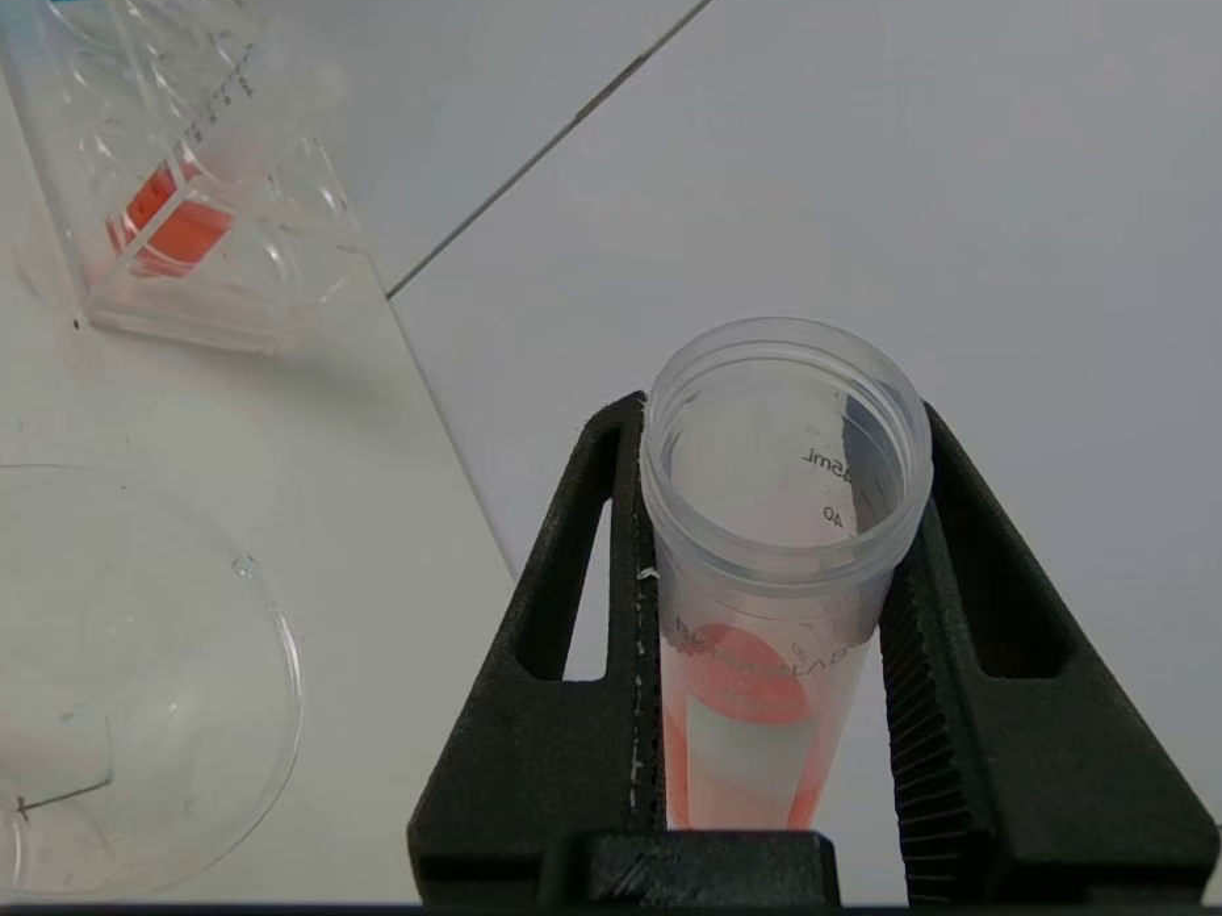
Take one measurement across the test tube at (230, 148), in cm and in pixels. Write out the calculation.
Real size ~ 9.7 cm
Edges: (139, 260), (314, 46)
Apparent size = sqrt((314 - 139)**2 + (260 - 46)**2) = 276 px
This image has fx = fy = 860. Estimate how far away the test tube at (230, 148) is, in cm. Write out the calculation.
Depth = focal length * real size / apparent size = 860 * 9.7 / 276 = 30.2 cm
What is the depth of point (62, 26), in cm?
36.0
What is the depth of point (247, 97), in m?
0.29
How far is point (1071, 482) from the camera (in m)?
0.32
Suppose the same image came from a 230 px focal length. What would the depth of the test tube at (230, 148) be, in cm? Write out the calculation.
Depth = focal length * real size / apparent size = 230 * 9.7 / 276 = 8.1 cm
